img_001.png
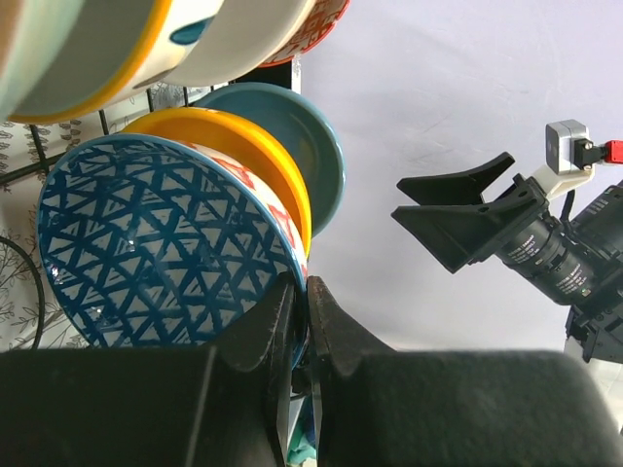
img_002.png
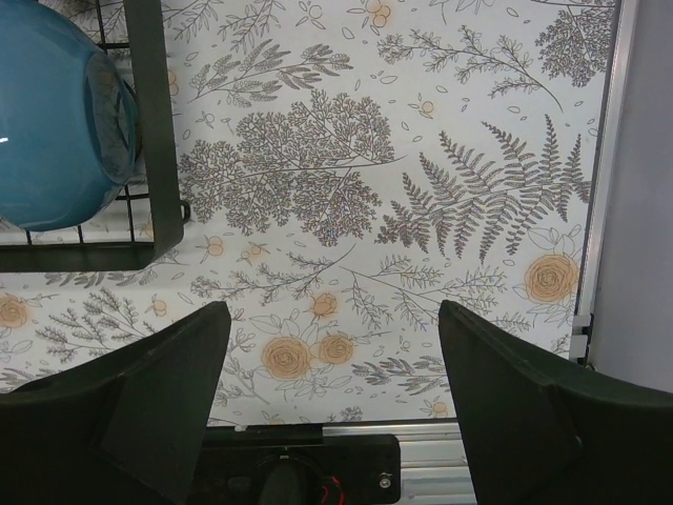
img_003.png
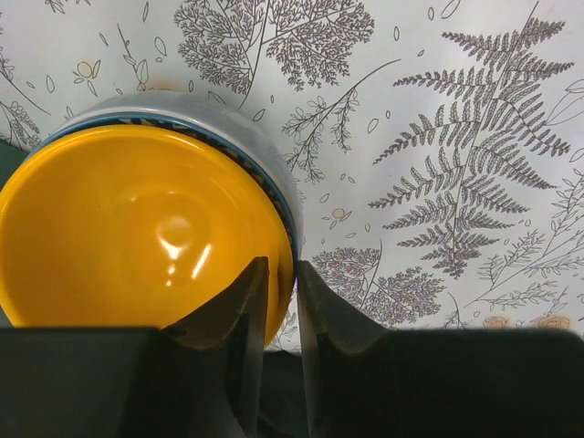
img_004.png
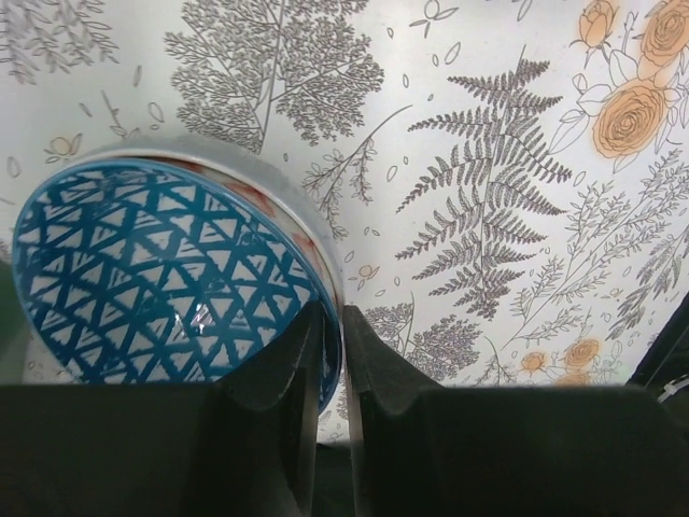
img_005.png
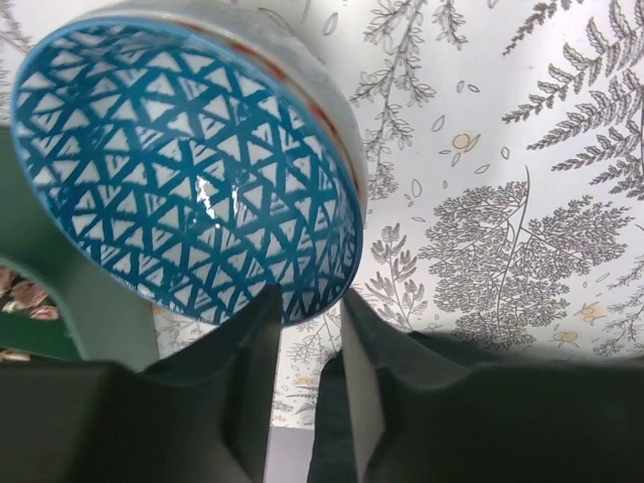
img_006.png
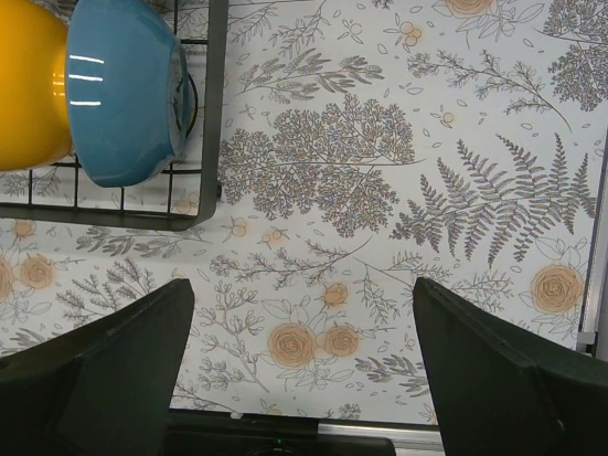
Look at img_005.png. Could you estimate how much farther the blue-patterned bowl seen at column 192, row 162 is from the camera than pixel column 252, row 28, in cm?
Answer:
About 8.1 centimetres.
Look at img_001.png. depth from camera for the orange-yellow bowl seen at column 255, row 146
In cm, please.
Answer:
About 16.7 centimetres.
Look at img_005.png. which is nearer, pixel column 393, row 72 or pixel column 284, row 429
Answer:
Going with pixel column 393, row 72.
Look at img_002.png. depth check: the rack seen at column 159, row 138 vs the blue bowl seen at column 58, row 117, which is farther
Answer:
the rack
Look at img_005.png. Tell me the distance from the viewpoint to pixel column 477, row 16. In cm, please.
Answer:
14.3 centimetres from the camera.
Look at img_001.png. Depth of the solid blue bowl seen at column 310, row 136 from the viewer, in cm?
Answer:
24.1 centimetres from the camera.
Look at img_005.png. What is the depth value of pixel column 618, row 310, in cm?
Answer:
About 24.6 centimetres.
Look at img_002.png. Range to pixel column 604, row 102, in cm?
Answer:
Its depth is about 27.7 centimetres.
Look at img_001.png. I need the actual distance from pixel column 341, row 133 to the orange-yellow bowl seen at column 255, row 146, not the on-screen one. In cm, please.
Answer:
About 47.2 centimetres apart.
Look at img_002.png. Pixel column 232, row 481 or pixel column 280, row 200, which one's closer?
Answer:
pixel column 280, row 200
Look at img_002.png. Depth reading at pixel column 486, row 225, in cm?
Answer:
30.2 centimetres.
